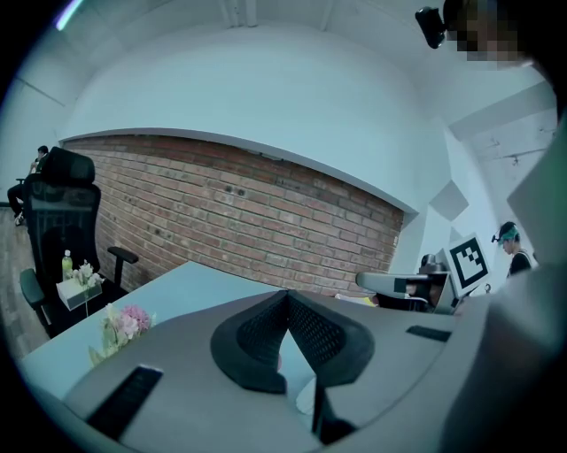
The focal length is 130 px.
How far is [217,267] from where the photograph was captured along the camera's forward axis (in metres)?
0.662

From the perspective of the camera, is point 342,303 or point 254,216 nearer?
point 342,303

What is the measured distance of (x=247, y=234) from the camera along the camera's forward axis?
26.57 inches

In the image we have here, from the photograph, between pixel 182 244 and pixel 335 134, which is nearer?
pixel 335 134

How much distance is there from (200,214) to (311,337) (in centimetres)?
75.3

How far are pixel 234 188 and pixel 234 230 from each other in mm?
222

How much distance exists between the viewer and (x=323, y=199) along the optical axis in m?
0.709

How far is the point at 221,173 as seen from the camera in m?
0.649

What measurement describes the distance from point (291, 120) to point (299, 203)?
0.414 metres

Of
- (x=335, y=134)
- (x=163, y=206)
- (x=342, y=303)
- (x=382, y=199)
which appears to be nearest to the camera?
(x=342, y=303)

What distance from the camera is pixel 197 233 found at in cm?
64.6

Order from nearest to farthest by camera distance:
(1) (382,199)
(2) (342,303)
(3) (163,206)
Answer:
(2) (342,303)
(3) (163,206)
(1) (382,199)

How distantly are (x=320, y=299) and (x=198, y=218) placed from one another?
0.746m

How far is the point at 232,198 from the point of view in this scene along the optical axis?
66.1 cm

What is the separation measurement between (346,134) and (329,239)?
56.2 cm

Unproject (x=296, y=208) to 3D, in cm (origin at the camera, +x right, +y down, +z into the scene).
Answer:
(5.6, -8.8, 69.6)

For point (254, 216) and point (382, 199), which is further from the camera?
point (382, 199)

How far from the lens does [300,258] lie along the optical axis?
70.7 cm

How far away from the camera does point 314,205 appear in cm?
70.5

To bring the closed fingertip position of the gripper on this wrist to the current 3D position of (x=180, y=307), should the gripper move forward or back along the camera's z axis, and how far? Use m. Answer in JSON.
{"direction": "forward", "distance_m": 0.211}

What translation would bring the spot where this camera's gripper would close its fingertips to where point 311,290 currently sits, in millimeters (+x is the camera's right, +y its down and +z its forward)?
(140, 325, 608)

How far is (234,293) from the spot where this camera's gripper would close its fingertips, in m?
0.527

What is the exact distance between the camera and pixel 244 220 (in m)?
0.671

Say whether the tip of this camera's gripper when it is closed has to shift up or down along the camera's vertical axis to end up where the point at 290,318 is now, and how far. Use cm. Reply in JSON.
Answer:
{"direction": "down", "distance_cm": 2.4}

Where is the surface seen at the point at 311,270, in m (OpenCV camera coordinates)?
(0.143, 0.252, 0.715)

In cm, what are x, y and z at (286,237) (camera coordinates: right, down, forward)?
(0.5, 6.5, 69.6)

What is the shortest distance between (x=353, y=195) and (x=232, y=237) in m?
0.711
